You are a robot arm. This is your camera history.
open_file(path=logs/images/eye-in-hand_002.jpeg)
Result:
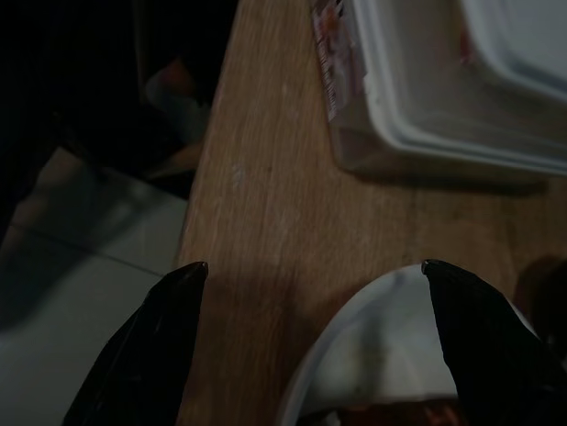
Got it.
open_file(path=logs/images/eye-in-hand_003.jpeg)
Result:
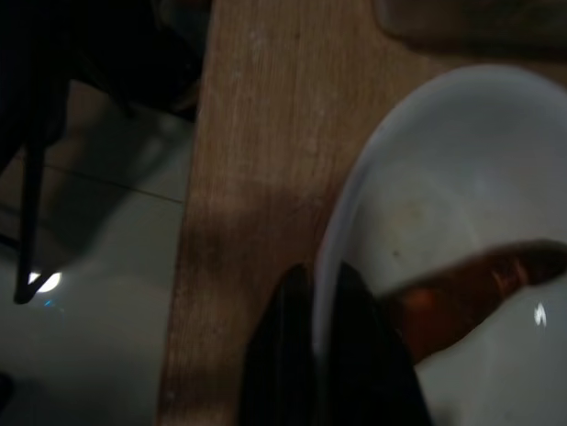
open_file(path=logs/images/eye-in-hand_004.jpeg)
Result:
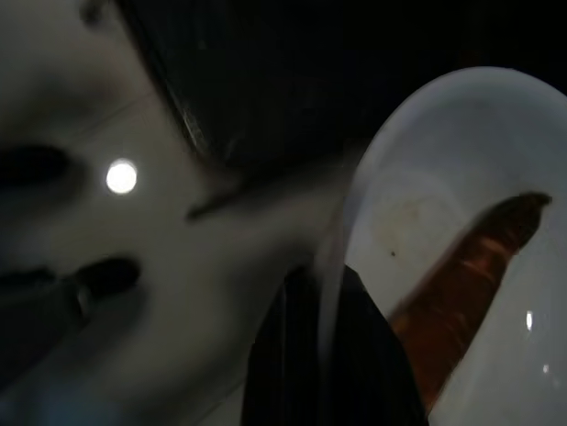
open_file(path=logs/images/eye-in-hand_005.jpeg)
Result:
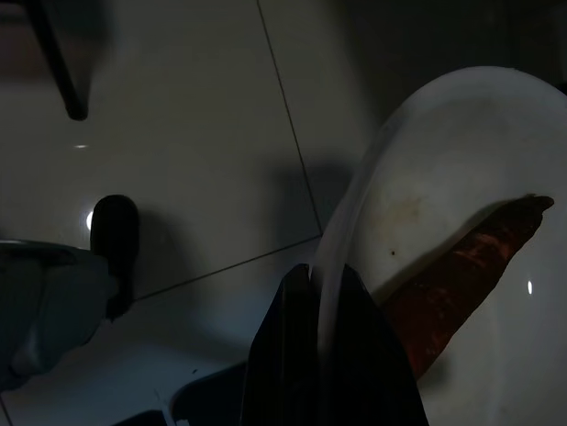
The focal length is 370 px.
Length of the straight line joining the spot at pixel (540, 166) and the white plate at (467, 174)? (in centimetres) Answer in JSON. {"value_cm": 3.4}
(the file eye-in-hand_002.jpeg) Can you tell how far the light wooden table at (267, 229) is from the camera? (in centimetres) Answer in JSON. {"value_cm": 21.1}
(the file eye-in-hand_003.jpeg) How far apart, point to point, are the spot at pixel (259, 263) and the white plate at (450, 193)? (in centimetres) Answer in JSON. {"value_cm": 8.0}
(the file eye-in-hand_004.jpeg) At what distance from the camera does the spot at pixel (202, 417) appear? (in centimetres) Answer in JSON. {"value_cm": 74.7}
